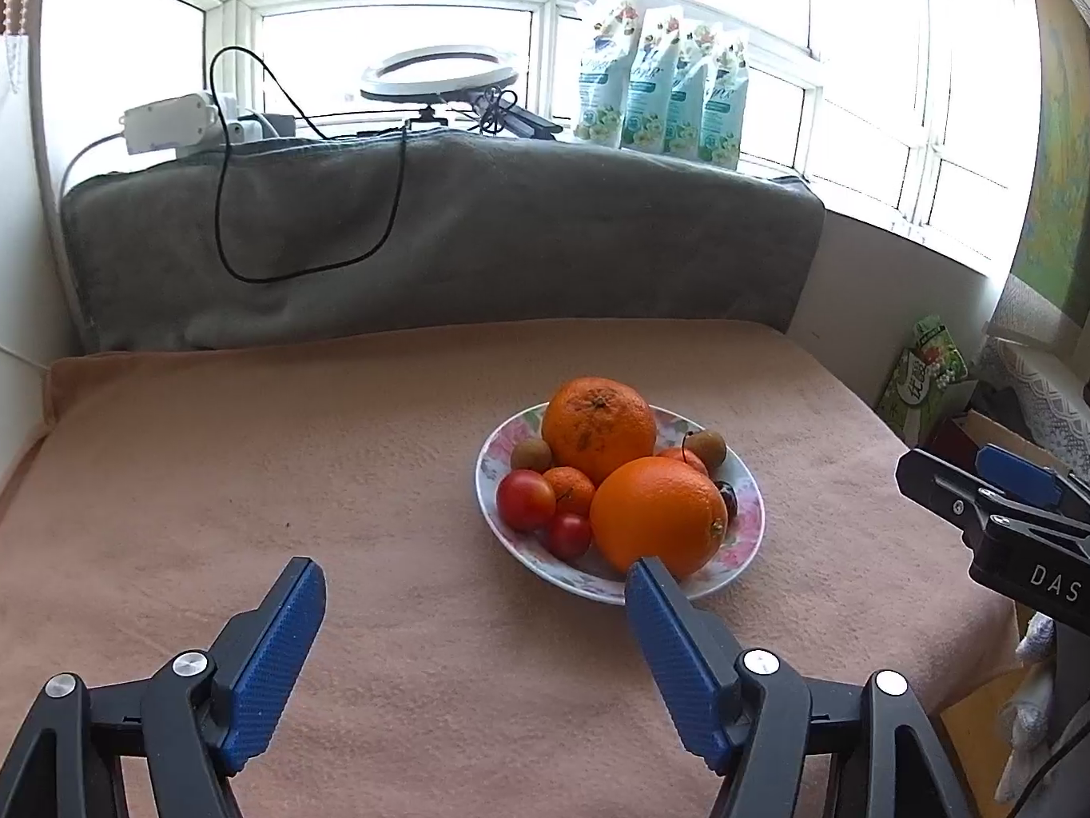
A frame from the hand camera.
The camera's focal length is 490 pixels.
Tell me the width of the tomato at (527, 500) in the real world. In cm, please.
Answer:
3.0 cm.
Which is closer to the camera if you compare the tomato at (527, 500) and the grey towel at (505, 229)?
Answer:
The tomato.
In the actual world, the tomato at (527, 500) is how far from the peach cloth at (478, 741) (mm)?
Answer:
122 mm.
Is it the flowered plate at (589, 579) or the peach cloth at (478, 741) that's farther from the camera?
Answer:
The flowered plate.
